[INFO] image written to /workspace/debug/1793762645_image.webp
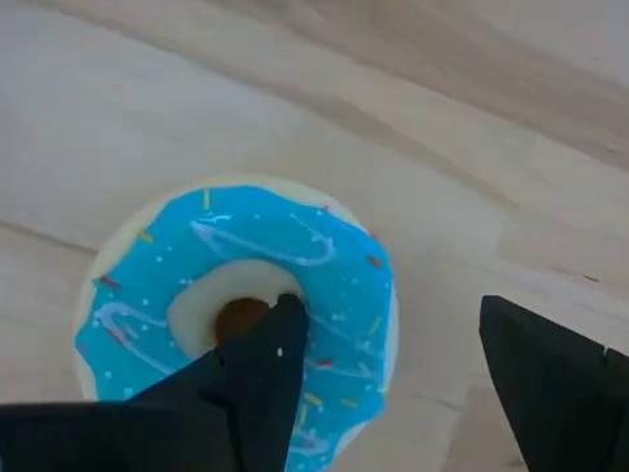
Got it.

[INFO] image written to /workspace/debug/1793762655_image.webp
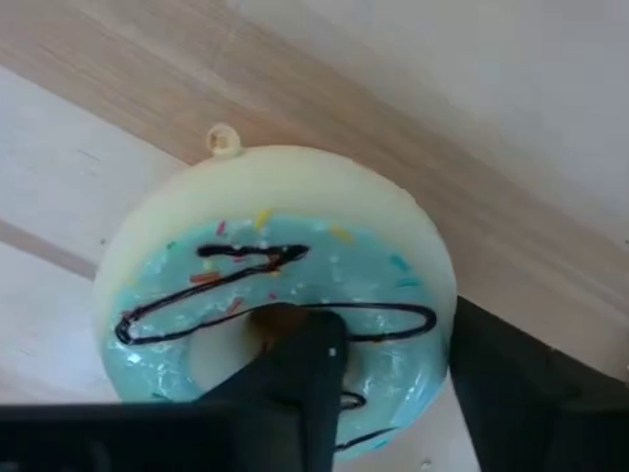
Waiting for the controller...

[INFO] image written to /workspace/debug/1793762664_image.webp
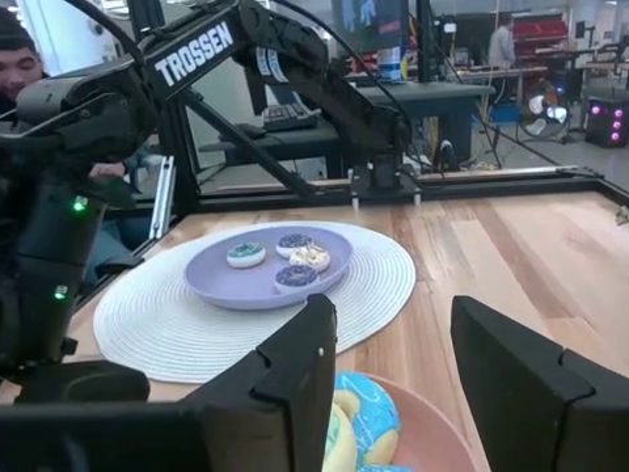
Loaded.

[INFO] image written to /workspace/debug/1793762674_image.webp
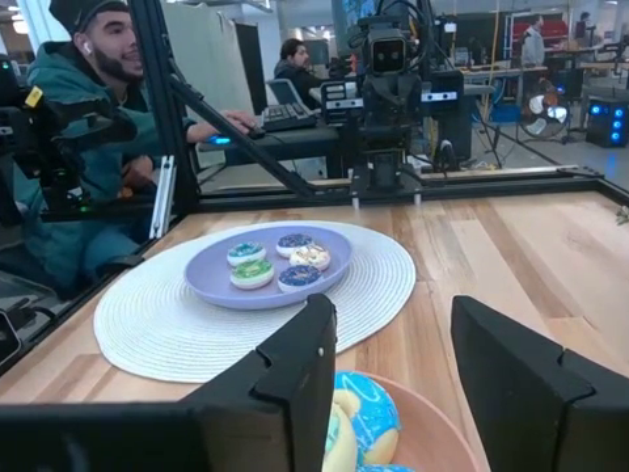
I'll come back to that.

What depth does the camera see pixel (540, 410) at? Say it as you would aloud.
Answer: Six centimetres.
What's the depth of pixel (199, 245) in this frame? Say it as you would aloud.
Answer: Sixty-three centimetres.
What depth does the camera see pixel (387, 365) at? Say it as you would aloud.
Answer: Thirty-five centimetres.
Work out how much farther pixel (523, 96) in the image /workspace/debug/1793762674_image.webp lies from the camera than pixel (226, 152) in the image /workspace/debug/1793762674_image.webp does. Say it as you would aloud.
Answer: Two hundred sixty-one centimetres.
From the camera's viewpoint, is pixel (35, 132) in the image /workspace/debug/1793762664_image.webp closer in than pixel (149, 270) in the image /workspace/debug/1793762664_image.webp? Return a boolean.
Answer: True
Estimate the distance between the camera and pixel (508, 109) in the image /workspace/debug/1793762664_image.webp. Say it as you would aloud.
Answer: Three hundred fifty-two centimetres.
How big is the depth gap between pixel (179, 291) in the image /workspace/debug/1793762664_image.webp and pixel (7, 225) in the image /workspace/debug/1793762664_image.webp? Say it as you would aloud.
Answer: Twenty-three centimetres.
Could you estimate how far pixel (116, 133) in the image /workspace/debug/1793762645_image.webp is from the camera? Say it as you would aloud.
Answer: Twelve centimetres.
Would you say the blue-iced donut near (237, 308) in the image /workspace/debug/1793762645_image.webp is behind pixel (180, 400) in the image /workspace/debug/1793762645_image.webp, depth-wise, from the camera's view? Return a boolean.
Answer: True
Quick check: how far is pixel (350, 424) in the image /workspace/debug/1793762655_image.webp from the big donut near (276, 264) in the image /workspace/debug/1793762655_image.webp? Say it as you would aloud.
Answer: Four centimetres.
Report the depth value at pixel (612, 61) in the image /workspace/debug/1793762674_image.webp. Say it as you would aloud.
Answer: Three hundred thirty-one centimetres.
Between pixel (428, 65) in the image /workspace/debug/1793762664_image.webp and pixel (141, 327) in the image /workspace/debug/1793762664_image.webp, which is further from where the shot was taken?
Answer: Pixel (428, 65) in the image /workspace/debug/1793762664_image.webp.
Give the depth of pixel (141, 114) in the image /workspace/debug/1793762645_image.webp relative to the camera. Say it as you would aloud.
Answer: Twelve centimetres.
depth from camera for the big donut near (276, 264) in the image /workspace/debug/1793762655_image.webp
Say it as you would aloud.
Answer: Eight centimetres.
